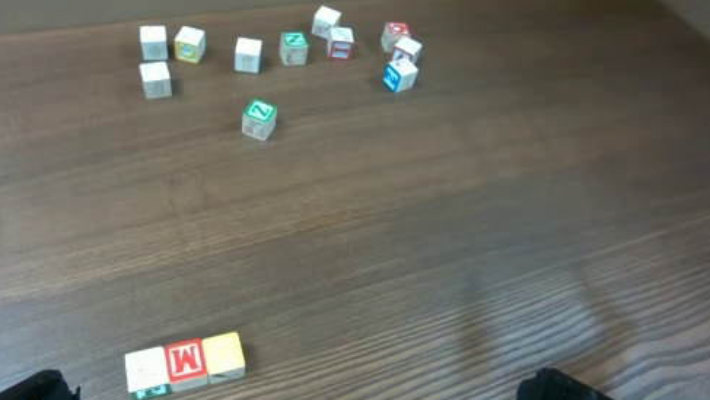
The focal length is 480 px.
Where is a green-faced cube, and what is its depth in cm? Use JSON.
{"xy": [260, 116], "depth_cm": 52.3}
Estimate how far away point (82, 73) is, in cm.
55.8
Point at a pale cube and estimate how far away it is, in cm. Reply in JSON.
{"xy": [327, 16], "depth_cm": 64.3}
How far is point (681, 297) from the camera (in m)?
0.506
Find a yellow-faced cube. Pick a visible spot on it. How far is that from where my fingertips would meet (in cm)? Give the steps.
Where the fingertips would meet: at (297, 395), depth ~ 9.5 cm
Yellow-faced cube: at (220, 345), depth ~ 38.0 cm
Ahead = object depth - fingertip depth = 38.0 - 9.5 = 28.5 cm
Right of the fingertips ~ -6.4 cm
Down from the fingertips ~ 6.0 cm
Distance = sqrt(ahead**2 + right**2 + down**2) = sqrt(28.5**2 + (-6.4)**2 + 6.0**2) = 29.8 cm
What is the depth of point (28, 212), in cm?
45.2
